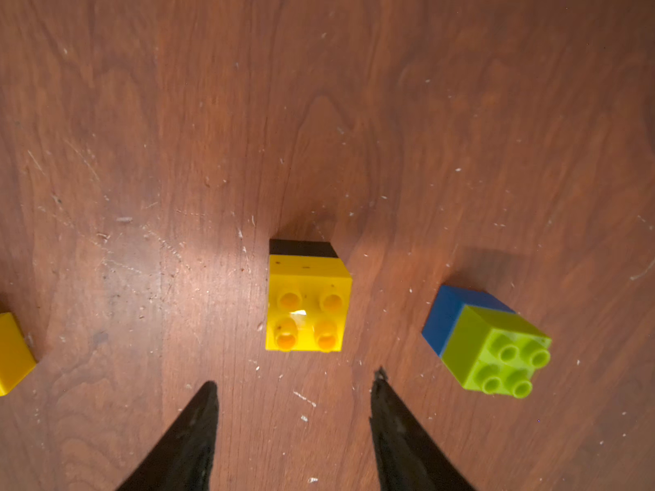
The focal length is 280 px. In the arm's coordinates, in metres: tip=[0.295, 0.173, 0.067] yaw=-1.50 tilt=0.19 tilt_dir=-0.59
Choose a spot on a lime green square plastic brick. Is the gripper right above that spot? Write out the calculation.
Lime green square plastic brick: pixel (495, 353)
Where the gripper would land: (291, 309)
Offset right in the picture ≈ 0.085 m
Offset up in the picture ≈ -0.001 m
Picture right, in the arm's axes = (cos(yaw), sin(yaw)) = (cos(-1.50), sin(-1.50)) = (0.071, -0.997)
Picture up, in the arm's axes = (-sin(yaw), cos(yaw)) = (0.997, 0.071)
Move = offset right * picture right + offset up * picture up = 0.085 * (0.071, -0.997) + (-0.001) * (0.997, 0.071) = (0.005, -0.085) m
Target = tip + move = (0.295, 0.173) + (0.005, -0.085) = (0.300, 0.088) m
Length of the move = sqrt(0.005^2 + (-0.085)^2) = 0.085 m
Lined up (within 0.02 m)? 0.085 >= 0.02, so no
